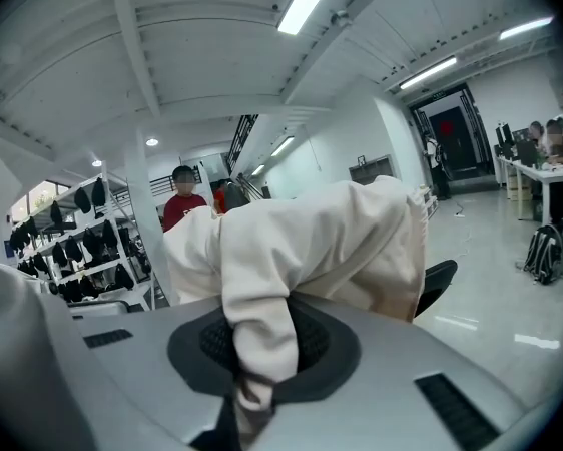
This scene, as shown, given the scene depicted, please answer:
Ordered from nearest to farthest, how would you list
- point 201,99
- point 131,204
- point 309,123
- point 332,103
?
1. point 131,204
2. point 201,99
3. point 332,103
4. point 309,123

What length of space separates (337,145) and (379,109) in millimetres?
1154

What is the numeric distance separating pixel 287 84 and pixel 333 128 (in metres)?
1.436

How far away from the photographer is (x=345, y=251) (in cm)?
10.0

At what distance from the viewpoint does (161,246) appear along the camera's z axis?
162.5 centimetres

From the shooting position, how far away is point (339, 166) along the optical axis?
3.181 meters

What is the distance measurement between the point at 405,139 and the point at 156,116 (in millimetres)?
4503

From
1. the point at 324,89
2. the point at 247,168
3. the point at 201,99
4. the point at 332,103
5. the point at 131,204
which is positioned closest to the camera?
the point at 131,204

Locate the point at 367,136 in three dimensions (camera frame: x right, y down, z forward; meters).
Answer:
(1.654, -1.655, 2.413)

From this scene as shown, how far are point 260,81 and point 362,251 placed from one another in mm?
2763

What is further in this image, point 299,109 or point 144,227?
point 299,109

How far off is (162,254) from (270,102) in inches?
113.34

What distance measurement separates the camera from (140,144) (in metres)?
1.456

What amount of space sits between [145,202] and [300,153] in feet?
12.381

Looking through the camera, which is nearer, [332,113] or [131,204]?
[131,204]

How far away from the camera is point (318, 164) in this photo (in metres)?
3.645

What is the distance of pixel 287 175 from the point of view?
480.1 centimetres

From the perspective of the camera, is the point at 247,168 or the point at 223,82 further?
the point at 247,168

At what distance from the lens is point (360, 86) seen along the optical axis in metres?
2.022

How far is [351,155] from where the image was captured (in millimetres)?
2848

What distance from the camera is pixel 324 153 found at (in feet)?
11.073

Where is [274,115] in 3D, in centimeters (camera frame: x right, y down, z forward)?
(-11.4, -228.2, 270.5)

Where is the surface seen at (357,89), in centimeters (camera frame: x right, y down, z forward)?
(148.4, -253.9, 209.5)
